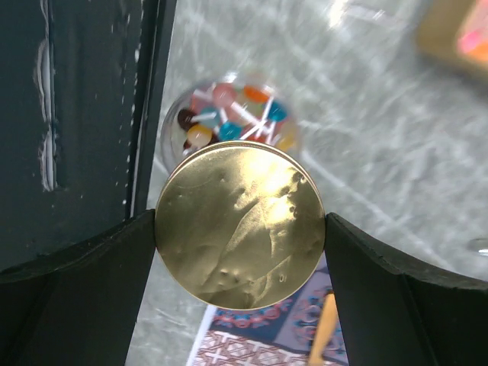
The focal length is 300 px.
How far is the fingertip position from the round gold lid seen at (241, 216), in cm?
1.7 centimetres

